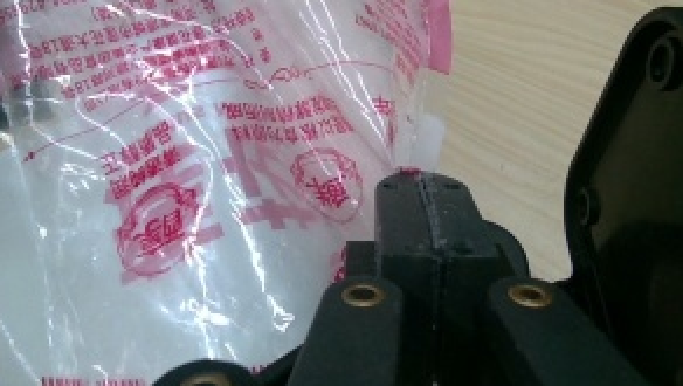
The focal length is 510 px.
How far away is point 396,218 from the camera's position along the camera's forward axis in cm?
9.7

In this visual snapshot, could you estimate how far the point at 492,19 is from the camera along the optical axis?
13.45 inches

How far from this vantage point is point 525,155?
0.27 meters

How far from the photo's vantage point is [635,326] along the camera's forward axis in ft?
0.31

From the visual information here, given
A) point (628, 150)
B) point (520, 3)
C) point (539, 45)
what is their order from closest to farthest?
point (628, 150)
point (539, 45)
point (520, 3)

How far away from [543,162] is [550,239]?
4.7cm

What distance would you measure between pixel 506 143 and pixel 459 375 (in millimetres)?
216

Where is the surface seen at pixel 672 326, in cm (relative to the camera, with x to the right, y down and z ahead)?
(5.4, 2.2, 7.9)

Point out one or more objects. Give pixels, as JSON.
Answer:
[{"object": "bag", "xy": [183, 136]}]

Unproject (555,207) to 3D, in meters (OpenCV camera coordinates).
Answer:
(0.107, 0.007, 0.247)

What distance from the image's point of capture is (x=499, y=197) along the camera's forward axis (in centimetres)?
25.9

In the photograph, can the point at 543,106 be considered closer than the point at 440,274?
No

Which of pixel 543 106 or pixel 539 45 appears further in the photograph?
pixel 539 45

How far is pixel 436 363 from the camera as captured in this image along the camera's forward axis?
3.30 inches

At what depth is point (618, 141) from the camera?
0.11 meters

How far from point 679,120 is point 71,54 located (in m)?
0.16

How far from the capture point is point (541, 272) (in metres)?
0.23

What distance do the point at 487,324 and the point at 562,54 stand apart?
28.2 centimetres
